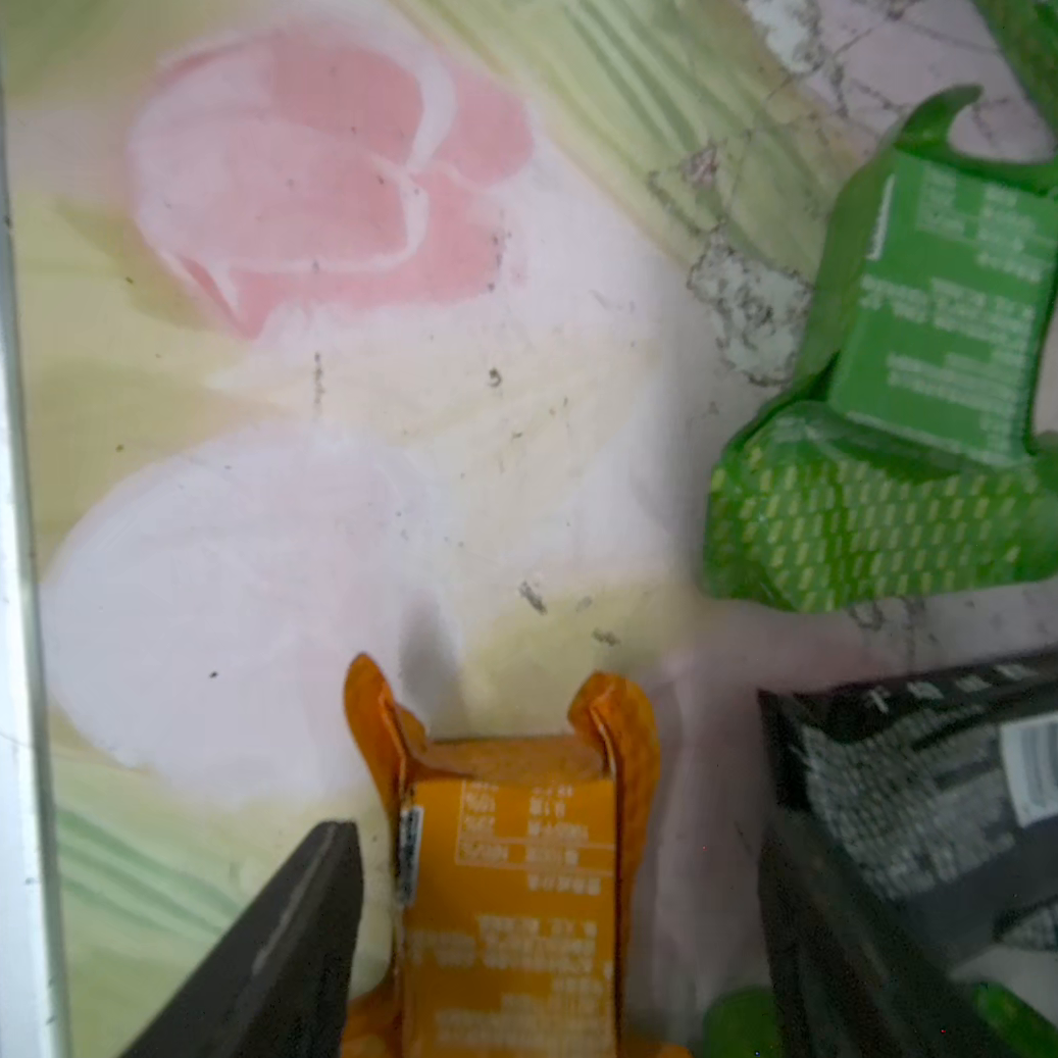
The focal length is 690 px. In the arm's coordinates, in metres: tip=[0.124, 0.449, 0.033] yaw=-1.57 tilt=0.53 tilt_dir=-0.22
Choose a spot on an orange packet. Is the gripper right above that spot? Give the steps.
Orange packet: pixel (505, 904)
Where the gripper would land: (557, 851)
Error right in the image ≈ -0.007 m
Error up in the image ≈ -0.007 m
Image right, in the arm's axes = (cos(yaw), sin(yaw)) = (cos(-1.57), sin(-1.57)) = (0.001, -1.000)
Image up, in the arm's axes = (-sin(yaw), cos(yaw)) = (1.000, 0.001)
Move = error right * image right + error up * image up = -0.007 * (0.001, -1.000) + (-0.007) * (1.000, 0.001) = (-0.007, 0.007) m
New position = tip + move = (0.124, 0.449) + (-0.007, 0.007) = (0.117, 0.456) m
Length of the move = sqrt((-0.007)^2 + 0.007^2) = 0.010 m
Lined up (within 0.02 m)? 0.010 < 0.02, so yes
